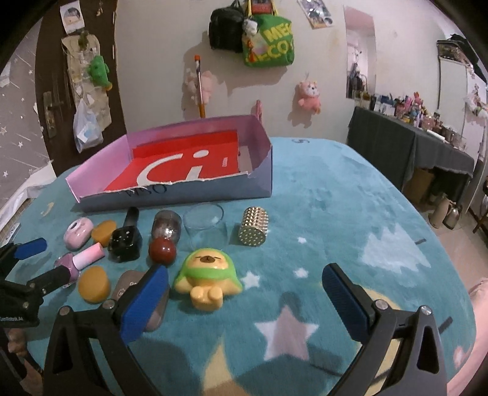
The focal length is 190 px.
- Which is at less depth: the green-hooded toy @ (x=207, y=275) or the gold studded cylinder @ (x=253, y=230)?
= green-hooded toy
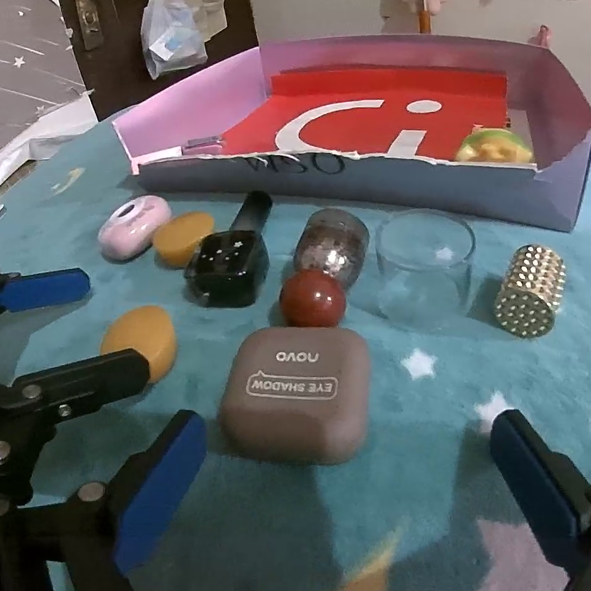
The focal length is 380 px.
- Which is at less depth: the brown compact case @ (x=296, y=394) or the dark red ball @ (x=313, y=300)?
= brown compact case
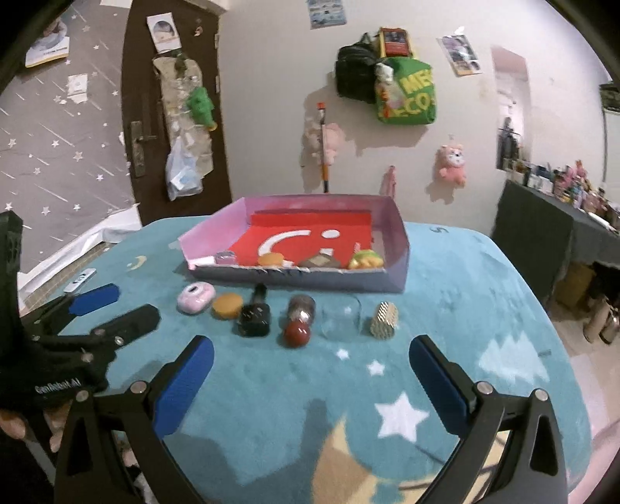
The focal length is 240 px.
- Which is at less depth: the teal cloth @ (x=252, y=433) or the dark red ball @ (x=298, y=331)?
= teal cloth
